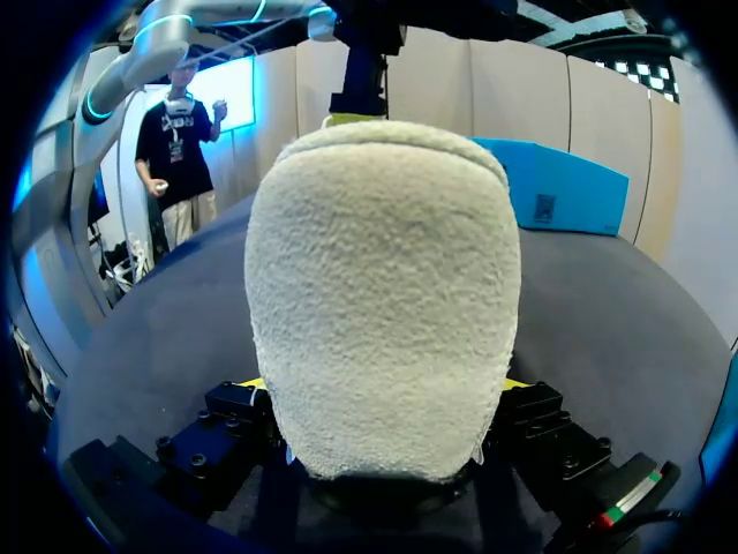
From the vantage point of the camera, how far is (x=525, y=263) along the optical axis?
24.8 cm

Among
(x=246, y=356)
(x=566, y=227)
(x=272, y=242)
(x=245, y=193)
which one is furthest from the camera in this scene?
(x=245, y=193)

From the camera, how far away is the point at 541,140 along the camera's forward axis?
1308mm

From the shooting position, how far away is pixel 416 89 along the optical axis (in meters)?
1.205

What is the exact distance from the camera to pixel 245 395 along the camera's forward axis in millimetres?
66

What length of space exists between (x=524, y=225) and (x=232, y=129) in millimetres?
2126

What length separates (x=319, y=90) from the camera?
4.253 feet

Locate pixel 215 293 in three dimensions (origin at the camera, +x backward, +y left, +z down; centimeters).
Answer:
(-21.2, 18.1, 1.0)

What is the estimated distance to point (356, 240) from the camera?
4.5cm

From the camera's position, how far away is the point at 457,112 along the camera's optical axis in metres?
1.346

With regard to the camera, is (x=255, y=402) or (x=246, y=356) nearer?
(x=255, y=402)

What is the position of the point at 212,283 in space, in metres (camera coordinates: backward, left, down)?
(-0.230, 0.200, -0.001)

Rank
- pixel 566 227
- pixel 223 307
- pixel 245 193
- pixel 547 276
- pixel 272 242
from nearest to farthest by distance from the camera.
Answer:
1. pixel 272 242
2. pixel 223 307
3. pixel 547 276
4. pixel 566 227
5. pixel 245 193

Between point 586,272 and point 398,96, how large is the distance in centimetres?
155.2

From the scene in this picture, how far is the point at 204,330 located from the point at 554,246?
431 millimetres

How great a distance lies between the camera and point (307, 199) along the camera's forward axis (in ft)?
0.148

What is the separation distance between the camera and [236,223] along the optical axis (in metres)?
0.419

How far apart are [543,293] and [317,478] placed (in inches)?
9.05

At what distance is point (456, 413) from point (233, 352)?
0.534ft

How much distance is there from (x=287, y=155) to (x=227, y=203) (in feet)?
7.525

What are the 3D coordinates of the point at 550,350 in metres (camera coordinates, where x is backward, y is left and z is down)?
(-0.142, -0.120, 0.048)

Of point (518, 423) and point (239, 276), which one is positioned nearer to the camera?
point (518, 423)

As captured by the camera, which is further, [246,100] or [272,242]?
[246,100]
